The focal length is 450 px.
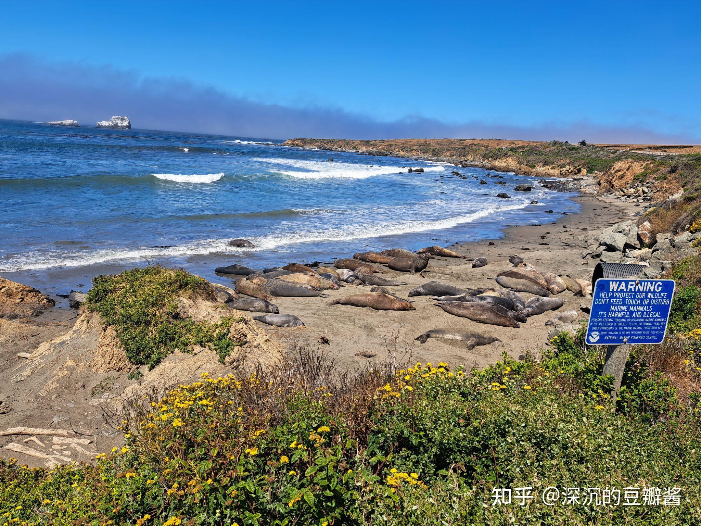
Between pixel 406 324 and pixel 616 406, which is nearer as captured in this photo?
pixel 616 406

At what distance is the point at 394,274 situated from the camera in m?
14.7

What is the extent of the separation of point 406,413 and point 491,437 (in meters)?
0.72

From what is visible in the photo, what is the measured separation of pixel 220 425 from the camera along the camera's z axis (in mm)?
3658

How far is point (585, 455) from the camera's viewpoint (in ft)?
11.7

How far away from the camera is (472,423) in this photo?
388 centimetres

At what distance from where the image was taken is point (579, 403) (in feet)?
14.4

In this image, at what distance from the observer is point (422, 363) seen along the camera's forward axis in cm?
738

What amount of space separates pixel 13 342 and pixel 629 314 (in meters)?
9.09

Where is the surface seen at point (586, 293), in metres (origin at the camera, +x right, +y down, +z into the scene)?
(6.42, 0.83, 12.33)

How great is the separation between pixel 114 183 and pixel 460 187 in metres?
32.5

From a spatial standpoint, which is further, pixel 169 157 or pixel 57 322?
pixel 169 157

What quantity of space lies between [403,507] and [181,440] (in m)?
1.78

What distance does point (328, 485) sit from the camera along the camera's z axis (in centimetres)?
316

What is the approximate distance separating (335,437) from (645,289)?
342 centimetres

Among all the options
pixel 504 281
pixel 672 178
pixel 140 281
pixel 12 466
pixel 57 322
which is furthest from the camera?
pixel 672 178

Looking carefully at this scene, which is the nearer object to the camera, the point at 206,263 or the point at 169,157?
the point at 206,263

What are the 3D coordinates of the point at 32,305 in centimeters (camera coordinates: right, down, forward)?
(-698, 93, 992)

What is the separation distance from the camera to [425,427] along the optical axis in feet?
12.5

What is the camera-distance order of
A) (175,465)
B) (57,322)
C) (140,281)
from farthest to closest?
(57,322) → (140,281) → (175,465)

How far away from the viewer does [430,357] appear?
7809mm

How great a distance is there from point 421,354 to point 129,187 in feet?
87.6

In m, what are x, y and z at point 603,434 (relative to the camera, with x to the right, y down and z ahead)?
(2.13, 1.44, 3.81)
